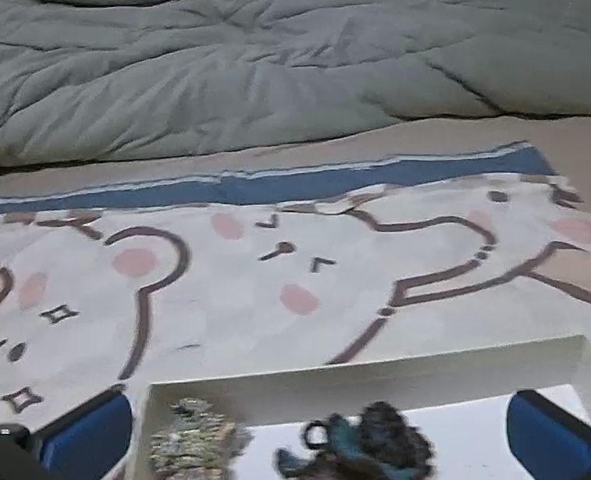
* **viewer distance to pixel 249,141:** 78cm
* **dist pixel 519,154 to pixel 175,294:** 47cm
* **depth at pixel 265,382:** 38cm
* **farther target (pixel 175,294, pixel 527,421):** Pixel 175,294
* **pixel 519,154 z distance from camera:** 71cm
